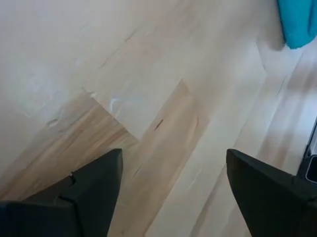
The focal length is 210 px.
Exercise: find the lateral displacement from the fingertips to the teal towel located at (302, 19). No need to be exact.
Right 13 cm
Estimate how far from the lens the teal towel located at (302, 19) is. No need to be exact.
20 cm
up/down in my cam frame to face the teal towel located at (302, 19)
Up
